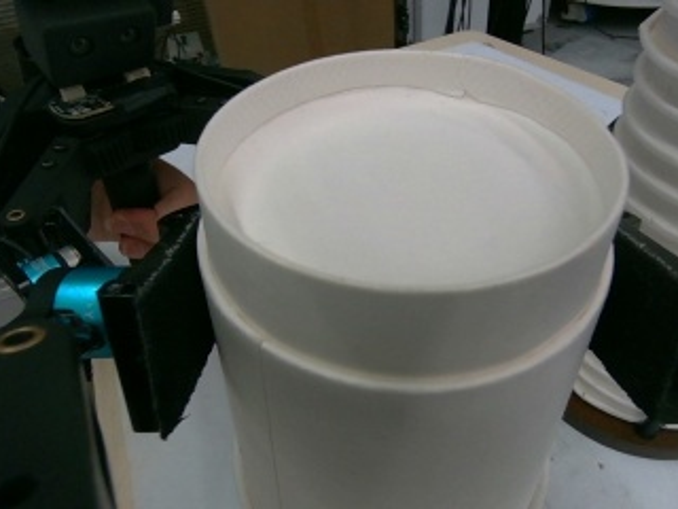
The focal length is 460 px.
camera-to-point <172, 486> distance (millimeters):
225
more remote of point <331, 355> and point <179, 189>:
point <179, 189>
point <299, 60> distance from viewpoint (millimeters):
1995
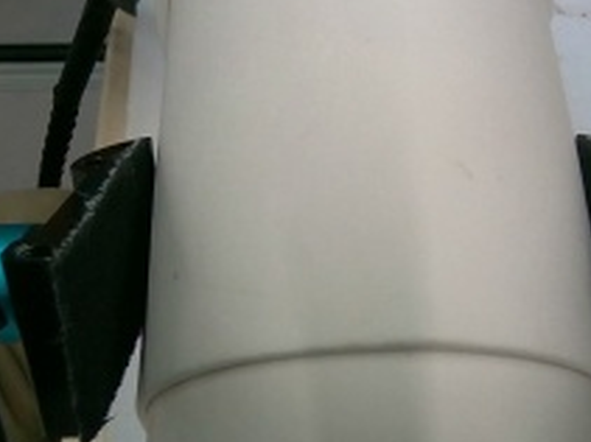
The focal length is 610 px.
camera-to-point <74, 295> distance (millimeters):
65
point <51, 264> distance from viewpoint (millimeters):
62
